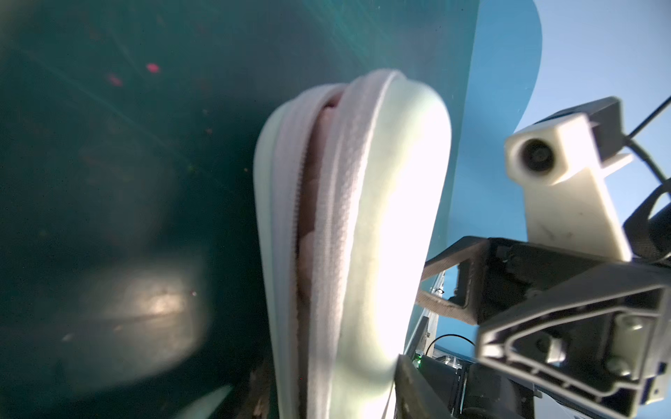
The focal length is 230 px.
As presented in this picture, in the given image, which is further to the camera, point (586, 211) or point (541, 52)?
point (541, 52)

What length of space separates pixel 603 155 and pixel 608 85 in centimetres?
38.8

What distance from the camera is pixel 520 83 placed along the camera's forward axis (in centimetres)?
39.6

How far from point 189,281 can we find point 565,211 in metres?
0.20

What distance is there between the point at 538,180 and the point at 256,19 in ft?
0.53

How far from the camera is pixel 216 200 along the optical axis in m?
0.06

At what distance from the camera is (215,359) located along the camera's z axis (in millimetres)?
74

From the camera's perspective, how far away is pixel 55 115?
0.04 meters

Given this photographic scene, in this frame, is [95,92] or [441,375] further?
[441,375]

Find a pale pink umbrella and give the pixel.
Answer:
(312,182)

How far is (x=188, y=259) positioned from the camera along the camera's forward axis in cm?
6.0

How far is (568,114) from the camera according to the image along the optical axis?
13.7 cm

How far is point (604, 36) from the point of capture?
1.098ft

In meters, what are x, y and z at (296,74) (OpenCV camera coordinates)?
(-0.011, -0.047, 0.078)

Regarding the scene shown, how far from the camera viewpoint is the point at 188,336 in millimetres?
65

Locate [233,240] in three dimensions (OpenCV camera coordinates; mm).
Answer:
(-29, 4, 71)

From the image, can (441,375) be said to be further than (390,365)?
Yes
